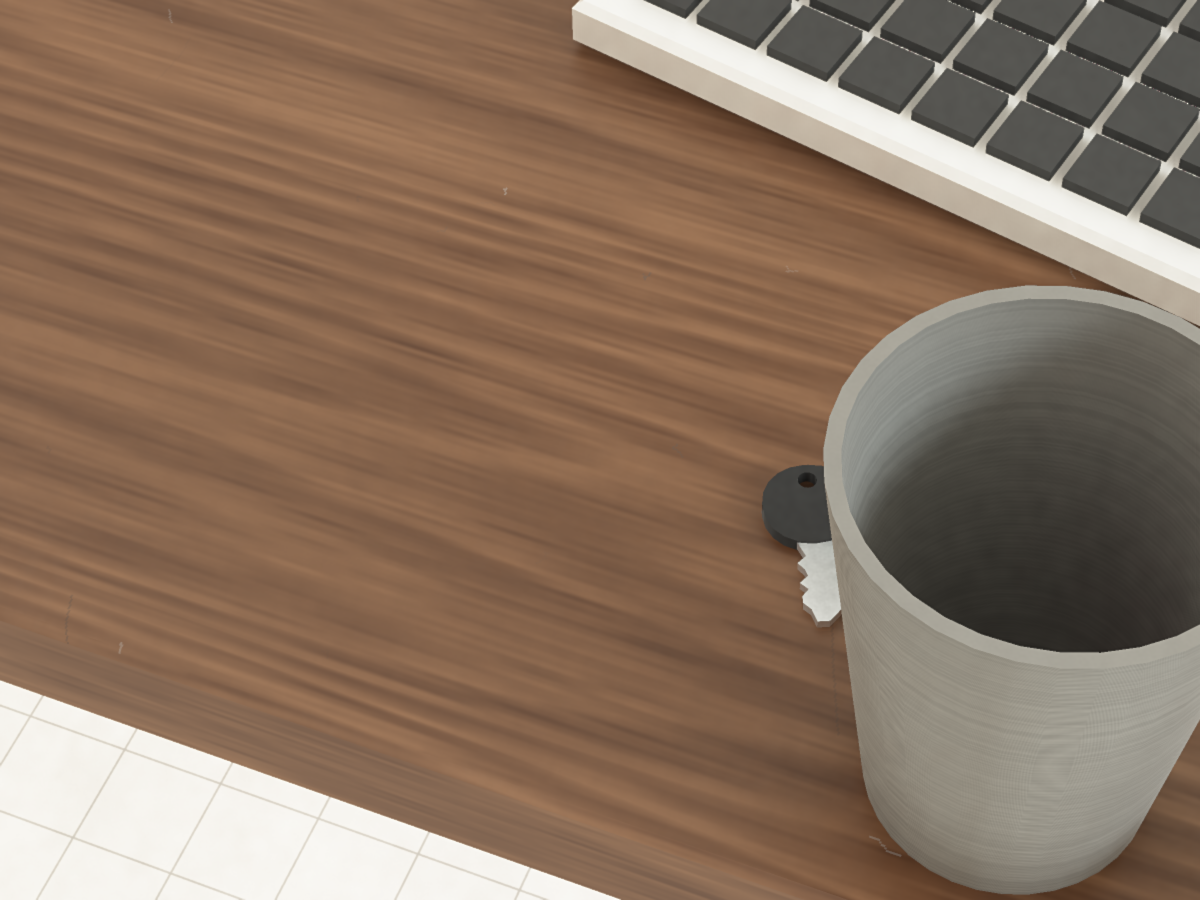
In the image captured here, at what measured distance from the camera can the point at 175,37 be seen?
66.8 cm

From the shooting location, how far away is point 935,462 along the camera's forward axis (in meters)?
0.510

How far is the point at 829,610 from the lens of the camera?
1.844 feet

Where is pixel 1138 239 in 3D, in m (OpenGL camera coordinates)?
(0.117, 0.046, -0.605)

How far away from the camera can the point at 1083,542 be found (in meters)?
0.528

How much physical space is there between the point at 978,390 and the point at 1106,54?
16.2cm

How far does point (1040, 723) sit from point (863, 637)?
0.035 m

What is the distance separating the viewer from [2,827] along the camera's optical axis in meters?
1.491

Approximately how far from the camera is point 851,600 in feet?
1.550

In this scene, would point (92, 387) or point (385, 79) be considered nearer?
point (92, 387)

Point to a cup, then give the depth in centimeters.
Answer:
(1023, 540), 53.2 centimeters

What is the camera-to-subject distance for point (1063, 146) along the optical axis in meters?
0.618

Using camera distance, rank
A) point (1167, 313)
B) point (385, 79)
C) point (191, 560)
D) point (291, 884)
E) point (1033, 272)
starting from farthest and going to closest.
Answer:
point (291, 884) → point (385, 79) → point (1033, 272) → point (191, 560) → point (1167, 313)

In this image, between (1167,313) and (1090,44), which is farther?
(1090,44)

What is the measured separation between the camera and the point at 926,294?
615 mm

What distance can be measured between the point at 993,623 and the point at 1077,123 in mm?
136

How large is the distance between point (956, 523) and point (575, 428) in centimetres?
10.2

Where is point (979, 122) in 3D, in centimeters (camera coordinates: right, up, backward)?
(8.5, 7.3, -62.3)
